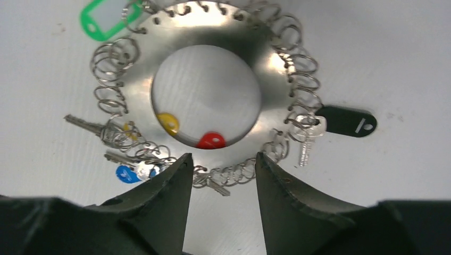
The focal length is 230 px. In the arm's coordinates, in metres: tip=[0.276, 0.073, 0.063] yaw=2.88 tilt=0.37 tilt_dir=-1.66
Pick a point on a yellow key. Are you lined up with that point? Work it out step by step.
Yellow key: at (168, 120)
Going straight down, the gripper lands at: (228, 122)
Offset right in the picture ≈ -0.051 m
Offset up in the picture ≈ 0.000 m
Picture right, in the arm's axes = (cos(yaw), sin(yaw)) = (cos(2.88), sin(2.88)) = (-0.966, 0.259)
Picture up, in the arm's axes = (-sin(yaw), cos(yaw)) = (-0.259, -0.966)
Move = offset right * picture right + offset up * picture up = -0.051 * (-0.966, 0.259) + 0.000 * (-0.259, -0.966) = (0.049, -0.013) m
Goal = tip + move = (0.276, 0.073) + (0.049, -0.013) = (0.325, 0.060) m
Distance to move = sqrt(0.049^2 + (-0.013)^2) = 0.051 m
Lined up (within 0.02 m)? 0.051 >= 0.02, so no
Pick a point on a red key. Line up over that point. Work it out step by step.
Red key: at (211, 142)
Going straight down, the gripper lands at: (228, 122)
Offset right in the picture ≈ -0.015 m
Offset up in the picture ≈ -0.021 m
Picture right, in the arm's axes = (cos(yaw), sin(yaw)) = (cos(2.88), sin(2.88)) = (-0.966, 0.259)
Picture up, in the arm's axes = (-sin(yaw), cos(yaw)) = (-0.259, -0.966)
Move = offset right * picture right + offset up * picture up = -0.015 * (-0.966, 0.259) + (-0.021) * (-0.259, -0.966) = (0.020, 0.016) m
Goal = tip + move = (0.276, 0.073) + (0.020, 0.016) = (0.296, 0.089) m
Distance to move = sqrt(0.020^2 + 0.016^2) = 0.026 m
Lined up before moving (within 0.02 m)? 0.026 >= 0.02, so no
